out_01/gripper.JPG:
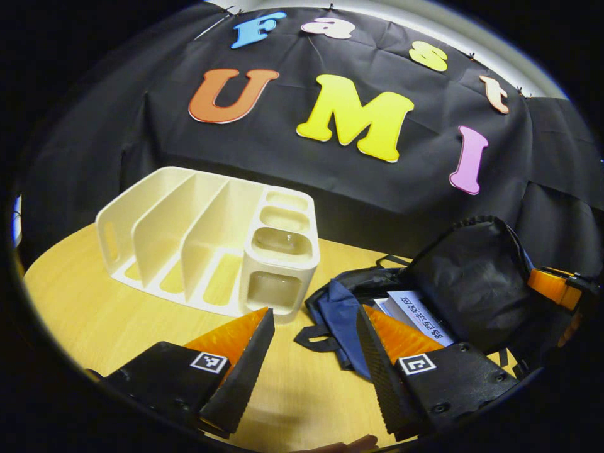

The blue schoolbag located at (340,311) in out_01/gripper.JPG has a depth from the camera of 30 centimetres.
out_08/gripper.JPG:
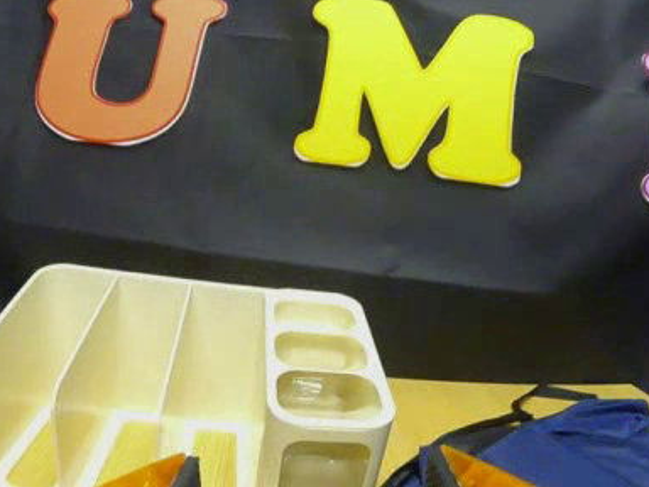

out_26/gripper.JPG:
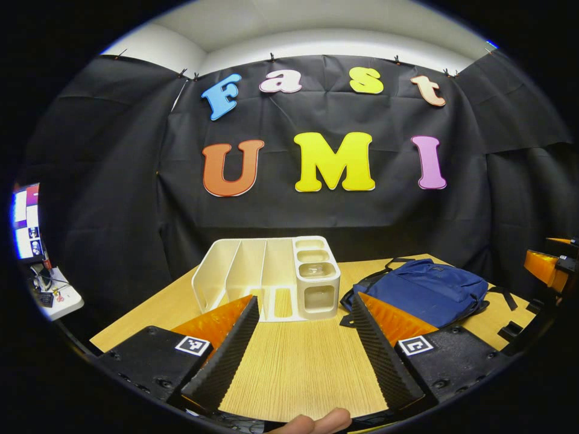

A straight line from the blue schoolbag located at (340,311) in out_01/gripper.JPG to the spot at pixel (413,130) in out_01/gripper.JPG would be 67 centimetres long.
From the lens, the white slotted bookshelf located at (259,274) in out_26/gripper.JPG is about 56 centimetres away.
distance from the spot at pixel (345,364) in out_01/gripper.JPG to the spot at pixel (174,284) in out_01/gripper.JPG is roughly 30 centimetres
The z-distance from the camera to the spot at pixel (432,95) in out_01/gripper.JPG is 46 centimetres.
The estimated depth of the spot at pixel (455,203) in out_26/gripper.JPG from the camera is 63 centimetres.
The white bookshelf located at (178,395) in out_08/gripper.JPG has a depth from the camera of 53 centimetres.
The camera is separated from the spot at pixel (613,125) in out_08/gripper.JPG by 74 centimetres.
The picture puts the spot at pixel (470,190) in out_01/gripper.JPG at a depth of 52 centimetres.
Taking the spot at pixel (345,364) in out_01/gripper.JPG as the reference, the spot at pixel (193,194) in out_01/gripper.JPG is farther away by 17 centimetres.
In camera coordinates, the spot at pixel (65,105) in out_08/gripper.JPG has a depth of 72 centimetres.
